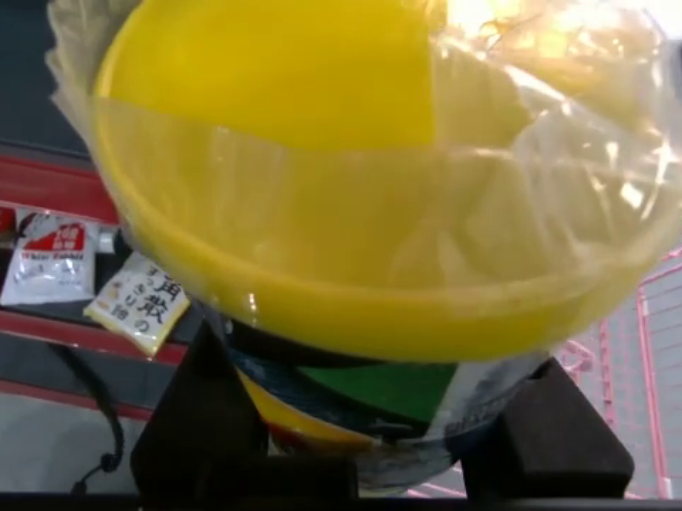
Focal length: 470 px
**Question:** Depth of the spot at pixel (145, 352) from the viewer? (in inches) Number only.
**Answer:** 26.1

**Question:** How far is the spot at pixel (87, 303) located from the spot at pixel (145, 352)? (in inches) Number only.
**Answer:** 4.6

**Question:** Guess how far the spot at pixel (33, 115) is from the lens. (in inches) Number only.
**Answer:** 12.5

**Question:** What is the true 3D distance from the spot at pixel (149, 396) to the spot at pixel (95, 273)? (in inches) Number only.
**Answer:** 17.0

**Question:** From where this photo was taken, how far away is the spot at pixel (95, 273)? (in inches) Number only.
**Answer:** 27.2

